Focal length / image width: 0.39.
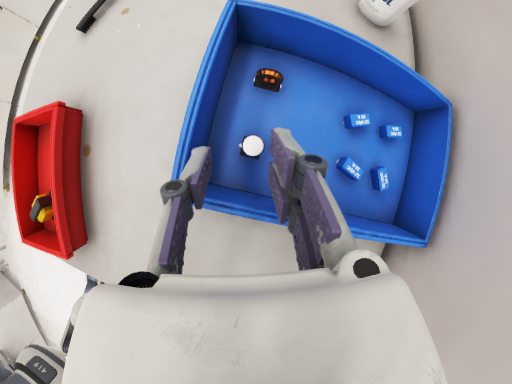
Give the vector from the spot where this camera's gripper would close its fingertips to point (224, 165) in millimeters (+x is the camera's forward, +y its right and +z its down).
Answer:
(92, -25, -15)

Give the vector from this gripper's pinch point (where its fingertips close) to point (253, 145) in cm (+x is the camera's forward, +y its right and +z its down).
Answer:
(5.9, 0.7, -2.9)

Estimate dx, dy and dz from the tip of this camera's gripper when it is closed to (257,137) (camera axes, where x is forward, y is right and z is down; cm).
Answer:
(5.8, 1.1, -3.7)

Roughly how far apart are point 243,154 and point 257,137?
36 millimetres

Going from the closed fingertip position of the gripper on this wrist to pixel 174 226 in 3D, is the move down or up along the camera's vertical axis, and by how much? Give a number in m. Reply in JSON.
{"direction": "down", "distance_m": 0.029}

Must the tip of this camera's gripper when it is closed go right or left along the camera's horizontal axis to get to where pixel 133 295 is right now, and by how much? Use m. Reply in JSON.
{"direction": "left", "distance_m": 0.016}

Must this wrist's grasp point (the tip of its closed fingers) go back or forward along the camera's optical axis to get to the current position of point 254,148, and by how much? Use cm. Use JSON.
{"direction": "forward", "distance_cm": 5.9}

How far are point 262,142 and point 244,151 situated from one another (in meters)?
0.019

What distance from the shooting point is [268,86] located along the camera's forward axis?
20.6 cm

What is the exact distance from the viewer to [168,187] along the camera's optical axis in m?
0.092

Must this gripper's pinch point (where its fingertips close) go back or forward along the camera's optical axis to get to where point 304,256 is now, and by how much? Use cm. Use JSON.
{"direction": "back", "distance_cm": 4.8}

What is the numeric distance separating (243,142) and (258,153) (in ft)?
0.058

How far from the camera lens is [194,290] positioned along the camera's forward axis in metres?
0.039

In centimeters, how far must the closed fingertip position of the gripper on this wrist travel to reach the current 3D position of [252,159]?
9.6

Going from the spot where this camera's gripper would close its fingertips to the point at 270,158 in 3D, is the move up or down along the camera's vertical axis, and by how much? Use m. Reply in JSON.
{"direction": "up", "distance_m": 0.023}

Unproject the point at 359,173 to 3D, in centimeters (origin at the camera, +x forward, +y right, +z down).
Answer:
(21.4, 12.2, -2.2)

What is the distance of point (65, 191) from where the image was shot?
177mm

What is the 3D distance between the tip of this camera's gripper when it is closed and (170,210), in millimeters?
60

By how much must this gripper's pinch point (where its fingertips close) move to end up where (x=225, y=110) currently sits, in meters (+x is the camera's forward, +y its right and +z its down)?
(0.082, -0.024, -0.076)

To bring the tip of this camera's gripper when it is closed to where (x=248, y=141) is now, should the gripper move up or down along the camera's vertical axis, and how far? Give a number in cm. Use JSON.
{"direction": "up", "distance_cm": 3.3}
